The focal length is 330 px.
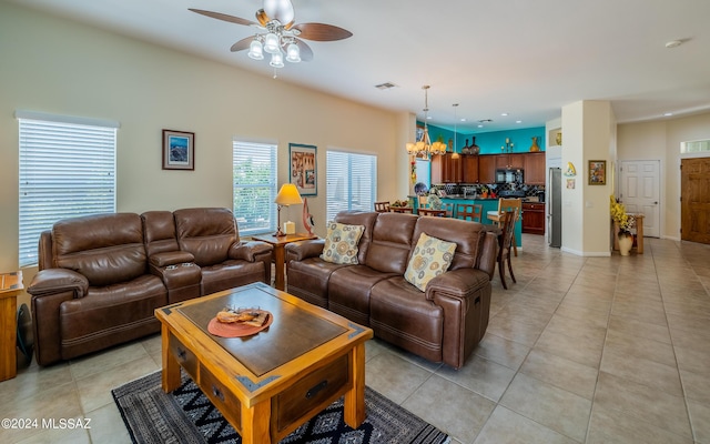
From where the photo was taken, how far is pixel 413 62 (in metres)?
4.35

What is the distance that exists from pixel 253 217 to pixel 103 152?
199 cm

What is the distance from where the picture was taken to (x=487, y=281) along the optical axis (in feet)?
8.86

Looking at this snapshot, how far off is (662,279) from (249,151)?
6457 mm

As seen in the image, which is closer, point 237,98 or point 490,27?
point 490,27

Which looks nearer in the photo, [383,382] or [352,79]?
[383,382]

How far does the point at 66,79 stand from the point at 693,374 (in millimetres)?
6101

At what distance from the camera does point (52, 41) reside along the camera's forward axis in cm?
324

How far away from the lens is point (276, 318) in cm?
212

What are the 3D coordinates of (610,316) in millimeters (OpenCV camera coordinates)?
(2733, 1014, 3479)

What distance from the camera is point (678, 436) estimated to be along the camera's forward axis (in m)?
1.81

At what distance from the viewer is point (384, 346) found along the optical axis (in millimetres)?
2826

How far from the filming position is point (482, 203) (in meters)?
5.96

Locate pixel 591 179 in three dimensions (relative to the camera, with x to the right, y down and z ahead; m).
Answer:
(4.67, -0.84, 6.42)

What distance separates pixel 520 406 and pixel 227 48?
4615 mm

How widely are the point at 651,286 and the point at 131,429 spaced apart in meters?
5.98

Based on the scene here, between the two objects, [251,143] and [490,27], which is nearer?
[490,27]

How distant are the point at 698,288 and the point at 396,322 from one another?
4673mm

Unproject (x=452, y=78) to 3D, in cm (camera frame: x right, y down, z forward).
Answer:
(149, -220, 499)

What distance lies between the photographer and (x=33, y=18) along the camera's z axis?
3141 mm

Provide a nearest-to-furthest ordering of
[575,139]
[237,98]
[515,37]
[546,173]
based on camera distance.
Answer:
[515,37], [237,98], [575,139], [546,173]

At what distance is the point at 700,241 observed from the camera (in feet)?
24.9

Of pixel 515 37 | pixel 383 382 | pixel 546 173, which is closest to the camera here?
pixel 383 382
